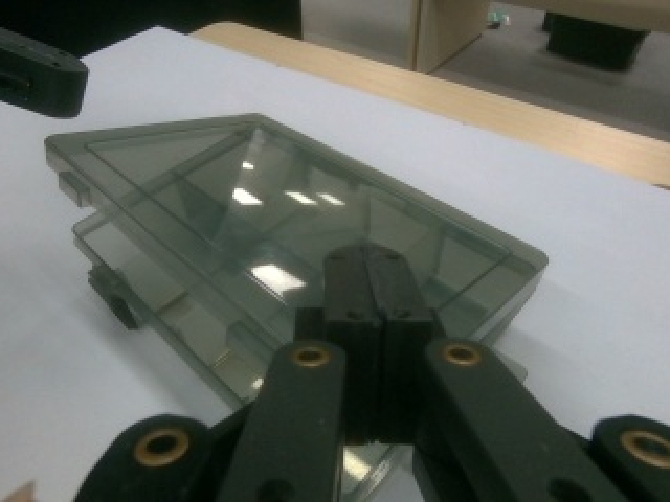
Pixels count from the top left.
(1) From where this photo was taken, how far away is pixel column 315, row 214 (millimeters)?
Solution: 241 mm.
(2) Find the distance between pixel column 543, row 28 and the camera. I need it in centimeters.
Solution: 208.9 cm.
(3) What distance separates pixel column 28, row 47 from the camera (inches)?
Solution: 6.8 in.
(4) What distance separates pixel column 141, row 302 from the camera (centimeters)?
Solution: 21.1 cm.
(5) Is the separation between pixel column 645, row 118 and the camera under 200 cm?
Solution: Yes.
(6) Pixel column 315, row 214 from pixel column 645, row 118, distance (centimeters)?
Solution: 174.6 cm.
